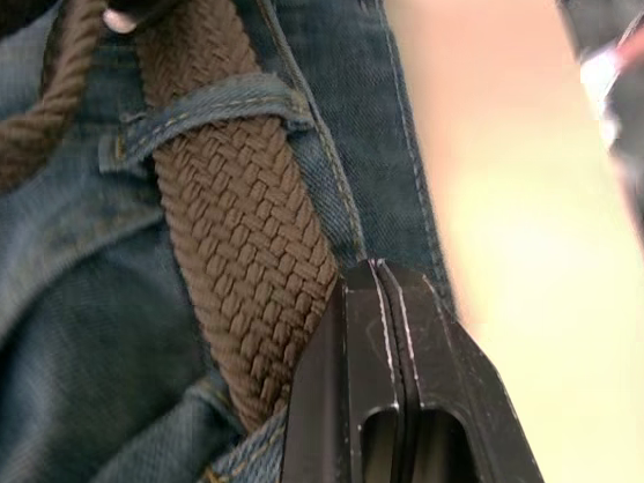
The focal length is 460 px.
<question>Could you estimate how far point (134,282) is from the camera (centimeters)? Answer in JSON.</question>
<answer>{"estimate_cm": 9.4}</answer>
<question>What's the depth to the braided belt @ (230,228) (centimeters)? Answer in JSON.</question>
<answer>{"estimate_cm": 8.9}</answer>
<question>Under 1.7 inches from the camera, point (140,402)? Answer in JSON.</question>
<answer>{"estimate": false}</answer>
